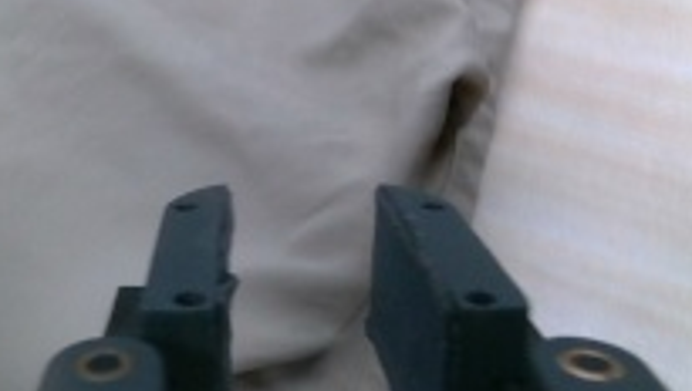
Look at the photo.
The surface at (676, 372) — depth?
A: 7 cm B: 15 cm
B
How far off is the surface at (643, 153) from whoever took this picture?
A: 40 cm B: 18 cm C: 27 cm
B
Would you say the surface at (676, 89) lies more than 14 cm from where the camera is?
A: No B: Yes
B
